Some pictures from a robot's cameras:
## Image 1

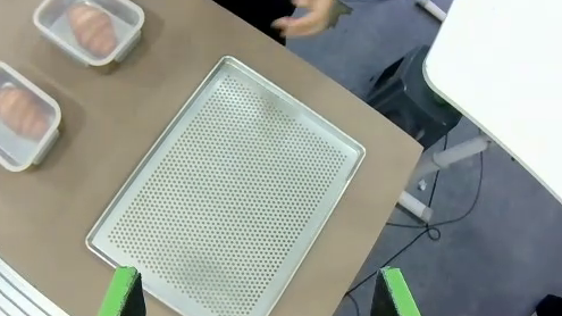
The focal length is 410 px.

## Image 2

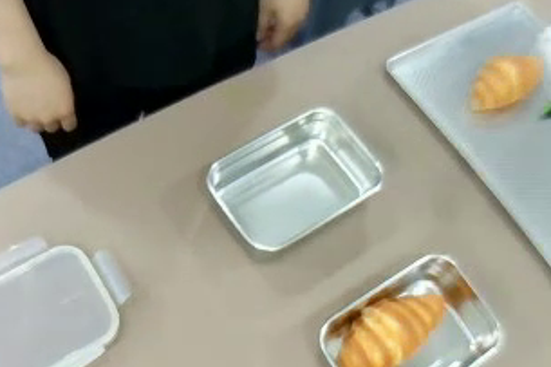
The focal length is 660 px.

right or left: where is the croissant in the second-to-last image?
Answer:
Left
